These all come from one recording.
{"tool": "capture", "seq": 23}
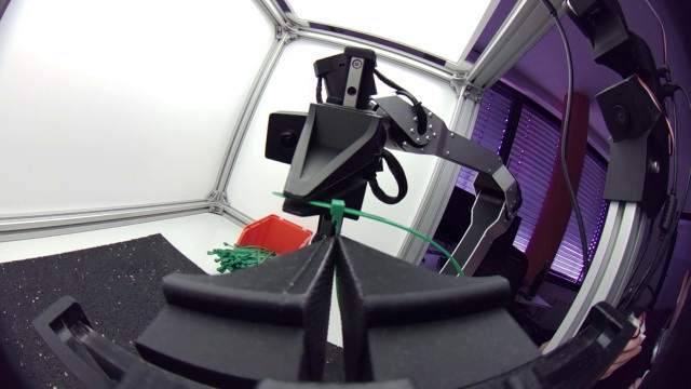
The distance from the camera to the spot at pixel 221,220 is 811 mm.
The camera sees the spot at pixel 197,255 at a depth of 529 mm.
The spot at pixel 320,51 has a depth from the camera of 834 mm.
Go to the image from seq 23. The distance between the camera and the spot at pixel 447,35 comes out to 554 mm.
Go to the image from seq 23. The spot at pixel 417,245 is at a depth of 723 mm.
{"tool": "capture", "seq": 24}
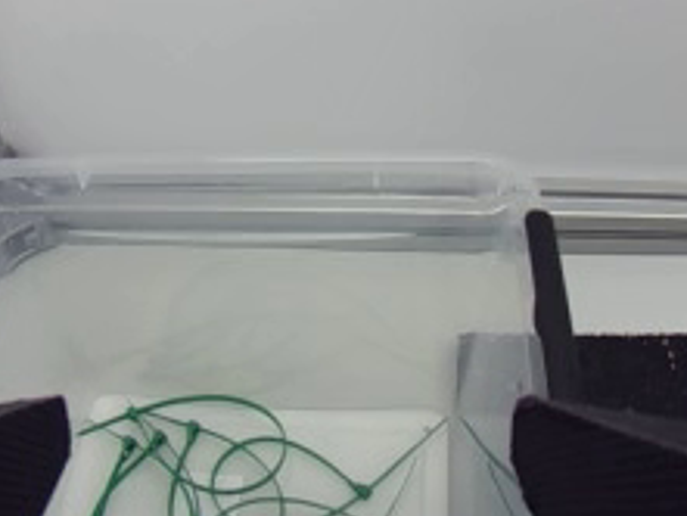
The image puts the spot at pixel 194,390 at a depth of 428 mm.
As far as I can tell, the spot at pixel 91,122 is 505 mm from the camera.
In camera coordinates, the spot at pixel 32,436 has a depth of 91 mm.
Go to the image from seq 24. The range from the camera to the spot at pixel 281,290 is 372 mm.
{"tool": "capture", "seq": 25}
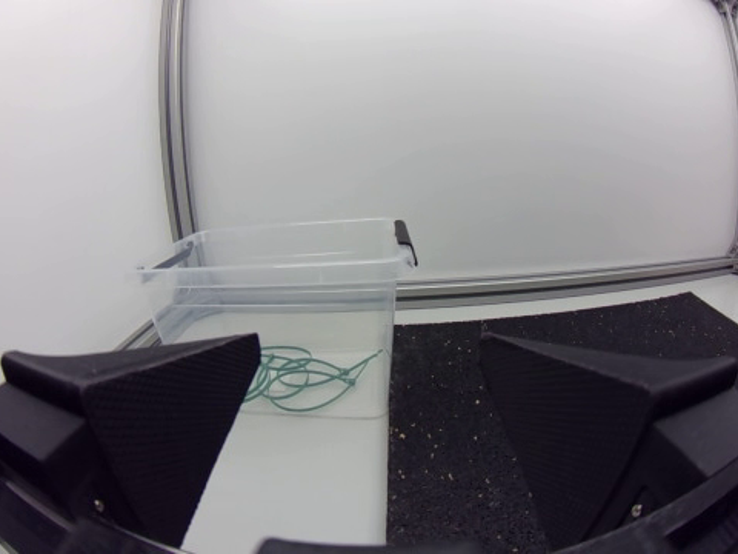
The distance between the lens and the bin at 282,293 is 279 mm.
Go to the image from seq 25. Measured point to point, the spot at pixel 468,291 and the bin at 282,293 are 384 mm apart.
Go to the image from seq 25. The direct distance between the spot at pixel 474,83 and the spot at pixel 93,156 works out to 600 mm.
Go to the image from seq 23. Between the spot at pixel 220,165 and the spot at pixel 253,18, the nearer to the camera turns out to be the spot at pixel 253,18.
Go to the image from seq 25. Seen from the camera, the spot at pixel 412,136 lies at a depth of 536 mm.
